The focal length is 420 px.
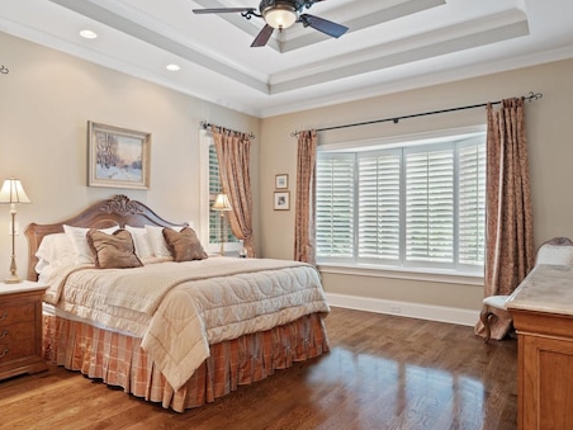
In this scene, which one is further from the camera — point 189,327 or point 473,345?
point 473,345

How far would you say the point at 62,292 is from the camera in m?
3.37

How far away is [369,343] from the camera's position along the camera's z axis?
431 centimetres

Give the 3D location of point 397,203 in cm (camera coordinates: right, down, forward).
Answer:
(146, -15, 578)

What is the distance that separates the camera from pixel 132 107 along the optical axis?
475cm

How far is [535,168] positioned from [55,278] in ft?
16.0

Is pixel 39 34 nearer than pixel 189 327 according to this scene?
No

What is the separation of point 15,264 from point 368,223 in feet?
14.2

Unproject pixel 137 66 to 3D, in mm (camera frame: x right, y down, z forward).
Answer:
(-1695, -1681, 4698)

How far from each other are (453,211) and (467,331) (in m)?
1.44

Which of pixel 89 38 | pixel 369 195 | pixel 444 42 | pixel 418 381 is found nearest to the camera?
pixel 418 381

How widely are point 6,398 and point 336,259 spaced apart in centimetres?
443

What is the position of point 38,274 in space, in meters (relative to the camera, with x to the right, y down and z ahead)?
(-2.30, 0.55, 3.71)

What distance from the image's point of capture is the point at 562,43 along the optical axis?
174 inches

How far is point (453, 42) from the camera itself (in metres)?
4.61

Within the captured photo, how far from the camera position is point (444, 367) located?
3.66m

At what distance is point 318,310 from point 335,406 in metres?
1.17

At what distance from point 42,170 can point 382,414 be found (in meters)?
3.60

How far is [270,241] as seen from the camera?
21.7ft

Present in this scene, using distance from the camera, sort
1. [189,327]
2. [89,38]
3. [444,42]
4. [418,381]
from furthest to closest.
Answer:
[444,42], [89,38], [418,381], [189,327]

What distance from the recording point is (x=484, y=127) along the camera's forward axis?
499cm

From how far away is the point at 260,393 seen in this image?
3011 millimetres

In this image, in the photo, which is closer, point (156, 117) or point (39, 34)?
point (39, 34)
